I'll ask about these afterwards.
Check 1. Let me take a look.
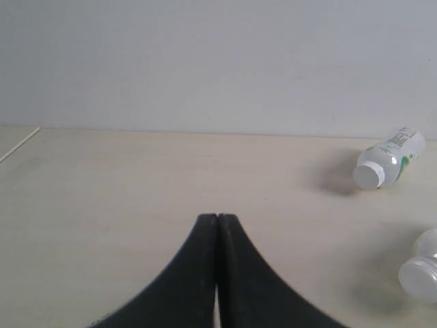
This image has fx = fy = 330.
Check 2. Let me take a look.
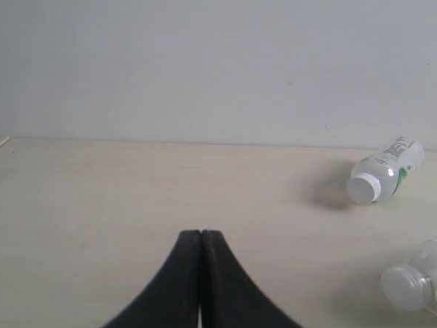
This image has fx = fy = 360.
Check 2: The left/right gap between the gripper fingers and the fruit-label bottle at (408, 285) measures seven inches right.
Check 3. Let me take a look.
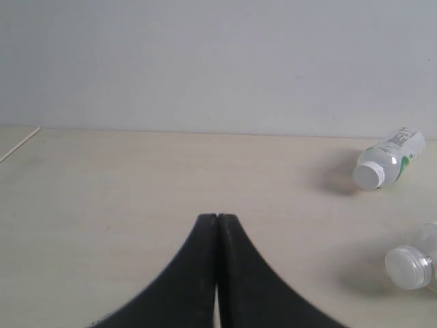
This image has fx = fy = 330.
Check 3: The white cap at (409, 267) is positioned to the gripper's right.
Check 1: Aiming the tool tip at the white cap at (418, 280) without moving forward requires eight inches right and six inches down.
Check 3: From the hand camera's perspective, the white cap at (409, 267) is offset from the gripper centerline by six inches down.
